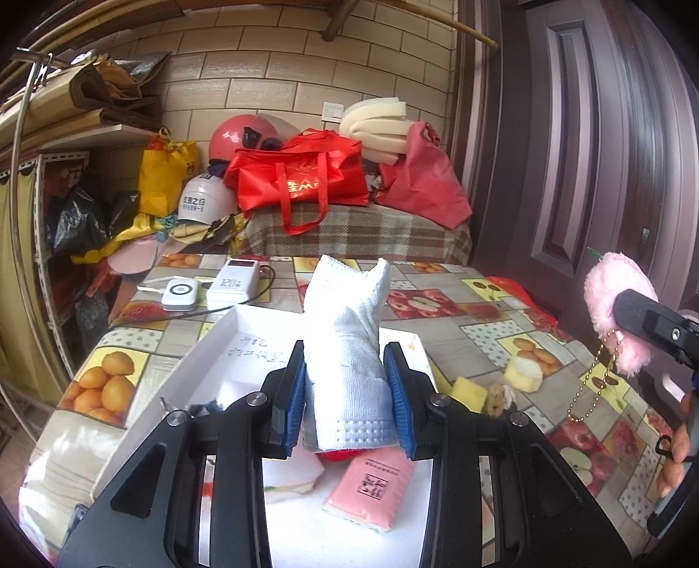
What's the z-distance of the open white box at [245, 341] from the camera?
(A) 32.7 cm
(B) 20.9 cm
(C) 13.4 cm
(D) 8.6 cm
A
Which of the rolled white towel at [350, 332] and the yellow sponge at [469, 393] is at the front, depth-wise?
(A) the yellow sponge
(B) the rolled white towel
B
What distance separates the pink tissue pack at [371, 490] from the camera?
(A) 7.3 cm
(B) 10.4 cm
(C) 14.7 cm
(D) 5.2 cm
C
Camera-to-point [425, 318] range?
(A) 19.5 cm
(B) 45.8 cm
(C) 29.9 cm
B
How long would a straight line from the pink tissue pack at [371, 490] to the rolled white towel at [350, 332] be?
(A) 25.5 cm
(B) 13.5 cm
B
Can you tell how far the fruit-patterned worktop at [480, 337] is from the camera?
(A) 86.9 cm
(B) 42.1 cm
(C) 179.1 cm
(D) 20.4 cm
B
Can you tell if point [486, 341] is closer to the camera than point [529, 266]?
(A) No
(B) Yes
B
